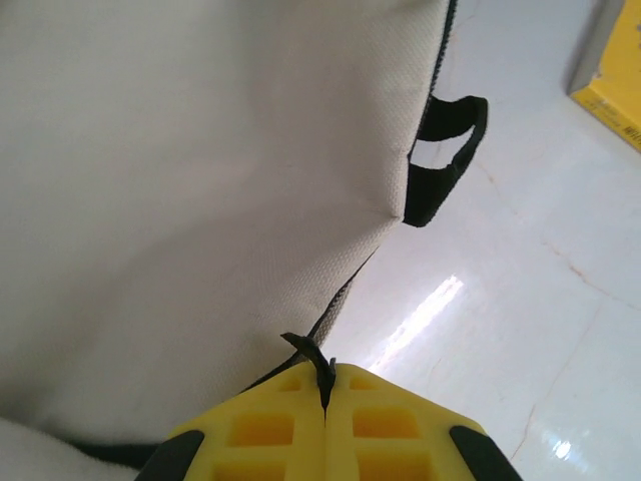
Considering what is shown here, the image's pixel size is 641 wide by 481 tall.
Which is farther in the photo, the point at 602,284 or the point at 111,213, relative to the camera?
the point at 602,284

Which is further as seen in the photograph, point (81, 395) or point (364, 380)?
point (81, 395)

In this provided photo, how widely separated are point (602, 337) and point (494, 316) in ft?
0.249

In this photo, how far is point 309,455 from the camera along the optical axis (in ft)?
0.187

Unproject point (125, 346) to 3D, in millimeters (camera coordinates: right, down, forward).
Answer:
(-74, 41, 147)

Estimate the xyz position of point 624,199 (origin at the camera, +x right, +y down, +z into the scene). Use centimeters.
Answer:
(18.1, -2.3, 23.2)

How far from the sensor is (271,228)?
0.162 metres

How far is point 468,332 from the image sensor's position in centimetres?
19.8

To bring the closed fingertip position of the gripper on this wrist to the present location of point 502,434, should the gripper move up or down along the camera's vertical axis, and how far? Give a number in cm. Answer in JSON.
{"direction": "down", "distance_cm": 6.6}

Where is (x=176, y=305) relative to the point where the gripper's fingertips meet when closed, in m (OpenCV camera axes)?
(-0.058, -0.009, 0.059)

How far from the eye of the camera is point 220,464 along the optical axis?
2.27 inches

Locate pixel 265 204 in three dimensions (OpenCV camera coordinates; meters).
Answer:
(-0.023, -0.014, 0.164)

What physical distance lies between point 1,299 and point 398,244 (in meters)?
0.158

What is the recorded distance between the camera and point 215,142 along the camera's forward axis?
161mm

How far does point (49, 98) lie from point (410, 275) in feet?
0.543

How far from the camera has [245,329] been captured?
0.487 feet

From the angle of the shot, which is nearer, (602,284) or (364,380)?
(364,380)

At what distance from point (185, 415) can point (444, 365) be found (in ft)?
0.398

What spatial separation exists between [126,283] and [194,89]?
0.266ft

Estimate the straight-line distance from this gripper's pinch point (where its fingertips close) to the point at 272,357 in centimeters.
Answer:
5.4

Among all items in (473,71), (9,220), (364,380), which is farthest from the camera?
(473,71)

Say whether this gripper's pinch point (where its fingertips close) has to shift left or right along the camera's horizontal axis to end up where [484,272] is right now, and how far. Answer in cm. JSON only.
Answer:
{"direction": "right", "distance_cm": 8.2}

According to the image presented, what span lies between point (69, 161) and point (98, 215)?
22mm

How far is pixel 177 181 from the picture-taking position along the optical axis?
0.156m

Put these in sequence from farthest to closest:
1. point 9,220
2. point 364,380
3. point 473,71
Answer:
point 473,71
point 9,220
point 364,380

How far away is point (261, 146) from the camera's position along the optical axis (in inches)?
6.52

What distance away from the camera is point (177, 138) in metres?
0.156
